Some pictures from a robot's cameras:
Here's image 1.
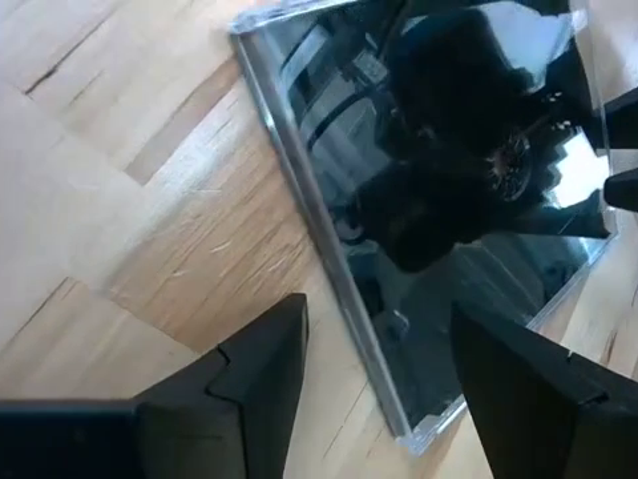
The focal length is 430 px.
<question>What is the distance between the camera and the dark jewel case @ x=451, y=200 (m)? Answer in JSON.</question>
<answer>{"estimate_m": 0.13}</answer>
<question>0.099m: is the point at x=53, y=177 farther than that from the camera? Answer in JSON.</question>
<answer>{"estimate": false}</answer>
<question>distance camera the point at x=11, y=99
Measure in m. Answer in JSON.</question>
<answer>{"estimate_m": 0.07}</answer>
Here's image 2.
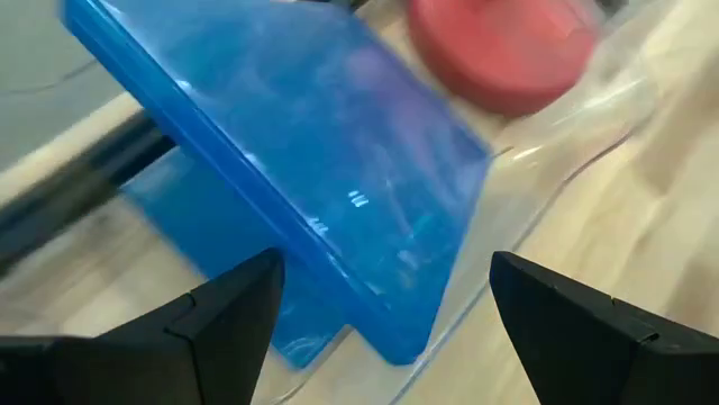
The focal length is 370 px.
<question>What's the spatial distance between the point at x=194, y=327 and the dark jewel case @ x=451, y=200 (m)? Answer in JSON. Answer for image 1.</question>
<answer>{"estimate_m": 0.08}</answer>
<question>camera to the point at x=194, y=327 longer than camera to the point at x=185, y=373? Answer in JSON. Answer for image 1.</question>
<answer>{"estimate": true}</answer>
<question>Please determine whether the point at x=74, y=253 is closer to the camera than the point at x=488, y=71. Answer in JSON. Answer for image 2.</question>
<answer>{"estimate": true}</answer>
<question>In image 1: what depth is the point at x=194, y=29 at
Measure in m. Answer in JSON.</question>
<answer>{"estimate_m": 0.09}</answer>
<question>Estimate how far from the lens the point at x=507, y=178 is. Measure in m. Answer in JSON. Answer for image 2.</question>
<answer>{"estimate_m": 0.26}</answer>
